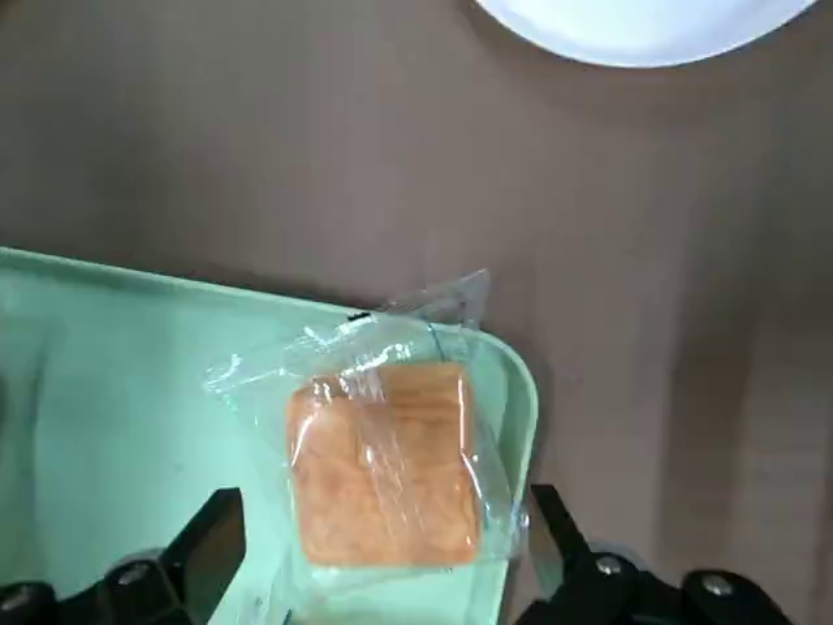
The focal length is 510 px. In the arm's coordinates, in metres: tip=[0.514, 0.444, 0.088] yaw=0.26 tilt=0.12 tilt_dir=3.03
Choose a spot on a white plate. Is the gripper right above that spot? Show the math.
White plate: at (622, 33)
Spot straight below the gripper: (405, 454)
Offset right in the picture ≈ 0.086 m
Offset up in the picture ≈ 0.165 m
Picture right, in the arm's axes = (cos(yaw), sin(yaw)) = (cos(0.26), sin(0.26)) = (0.966, 0.257)
Picture up, in the arm's axes = (-sin(yaw), cos(yaw)) = (-0.257, 0.966)
Move = offset right · picture right + offset up · picture up = 0.086 · (0.966, 0.257) + 0.165 · (-0.257, 0.966) = (0.041, 0.181) m
Target = tip + move = (0.514, 0.444) + (0.041, 0.181) = (0.555, 0.625) m
Length of the move = √(0.041² + 0.181²) = 0.186 m
Lined up (within 0.02 m)? 0.186 ≥ 0.02, so no
